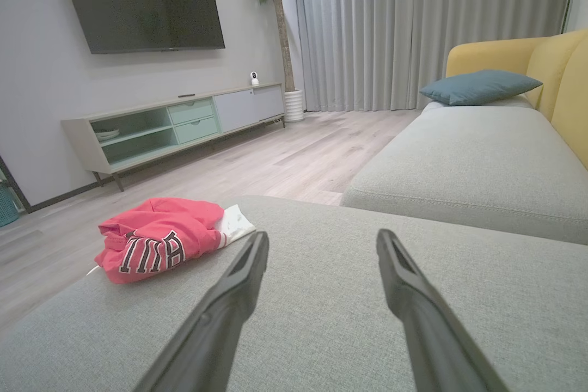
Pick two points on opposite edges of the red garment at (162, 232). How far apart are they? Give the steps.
Physical size ≈ 21.2 cm
Endpoints: (96, 262), (221, 207)
Size in pixels = √((221 − 96)² + (262 − 207)²) = 137 px
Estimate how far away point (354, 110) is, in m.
3.84
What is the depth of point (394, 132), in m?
2.50
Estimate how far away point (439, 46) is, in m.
3.04
